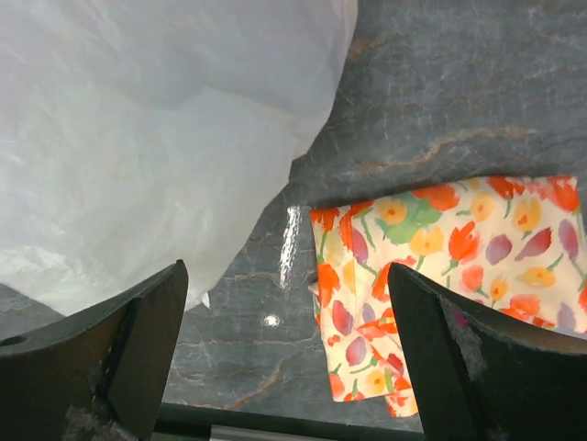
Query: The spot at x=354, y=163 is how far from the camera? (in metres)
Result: The spot at x=354, y=163 sits about 0.325 metres away.
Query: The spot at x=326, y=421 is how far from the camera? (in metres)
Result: The spot at x=326, y=421 sits about 0.386 metres away.
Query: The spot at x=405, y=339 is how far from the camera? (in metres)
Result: The spot at x=405, y=339 sits about 0.127 metres away.
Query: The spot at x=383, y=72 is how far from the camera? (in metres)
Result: The spot at x=383, y=72 sits about 0.309 metres away.
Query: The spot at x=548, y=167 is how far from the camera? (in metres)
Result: The spot at x=548, y=167 sits about 0.337 metres away.
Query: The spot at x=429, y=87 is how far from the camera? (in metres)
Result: The spot at x=429, y=87 sits about 0.314 metres away.
